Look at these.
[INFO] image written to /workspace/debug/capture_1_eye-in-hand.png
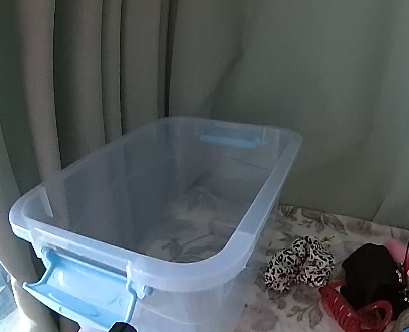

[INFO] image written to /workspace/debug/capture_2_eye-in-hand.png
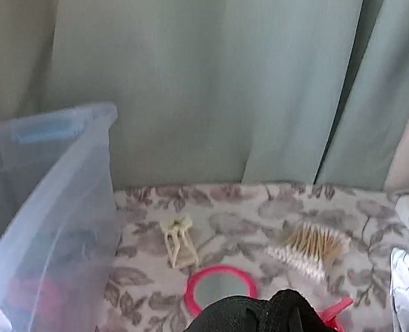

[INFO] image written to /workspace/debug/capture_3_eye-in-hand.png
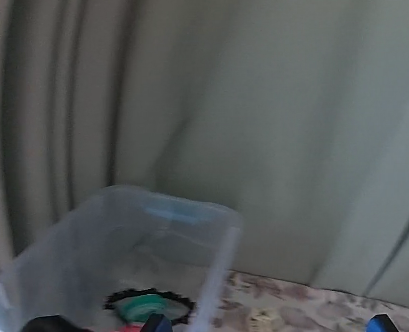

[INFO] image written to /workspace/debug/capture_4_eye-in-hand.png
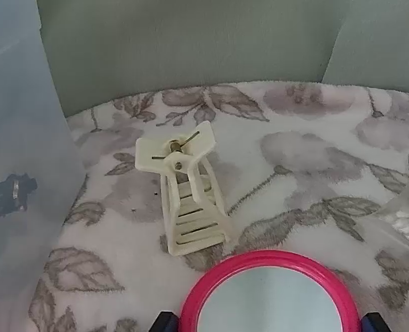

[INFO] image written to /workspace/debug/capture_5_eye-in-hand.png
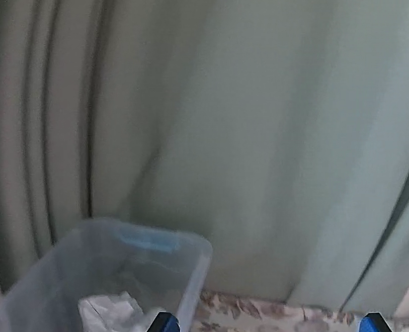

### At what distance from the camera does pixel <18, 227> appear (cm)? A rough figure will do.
36

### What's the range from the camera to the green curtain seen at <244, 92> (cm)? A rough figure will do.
40

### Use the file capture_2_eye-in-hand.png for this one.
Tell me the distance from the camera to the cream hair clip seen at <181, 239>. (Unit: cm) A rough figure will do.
35

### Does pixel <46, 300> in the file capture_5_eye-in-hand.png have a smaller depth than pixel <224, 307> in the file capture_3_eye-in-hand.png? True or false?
True

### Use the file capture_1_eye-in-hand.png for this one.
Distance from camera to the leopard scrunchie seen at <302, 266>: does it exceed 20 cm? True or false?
True

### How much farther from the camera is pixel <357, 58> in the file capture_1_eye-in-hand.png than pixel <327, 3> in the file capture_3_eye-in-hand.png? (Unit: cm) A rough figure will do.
5

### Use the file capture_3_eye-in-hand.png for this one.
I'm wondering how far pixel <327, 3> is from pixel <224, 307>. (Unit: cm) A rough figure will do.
45

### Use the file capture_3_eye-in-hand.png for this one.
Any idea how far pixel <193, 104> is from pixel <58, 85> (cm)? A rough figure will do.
19

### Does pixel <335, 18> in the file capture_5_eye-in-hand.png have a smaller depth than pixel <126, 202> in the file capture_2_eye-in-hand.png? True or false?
True

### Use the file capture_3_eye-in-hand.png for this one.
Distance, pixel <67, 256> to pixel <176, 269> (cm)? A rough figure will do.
16

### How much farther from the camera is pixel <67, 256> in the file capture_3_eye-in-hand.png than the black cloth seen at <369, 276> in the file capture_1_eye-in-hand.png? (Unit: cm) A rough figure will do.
6

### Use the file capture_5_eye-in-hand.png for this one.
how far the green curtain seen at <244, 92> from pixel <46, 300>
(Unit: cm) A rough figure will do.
38

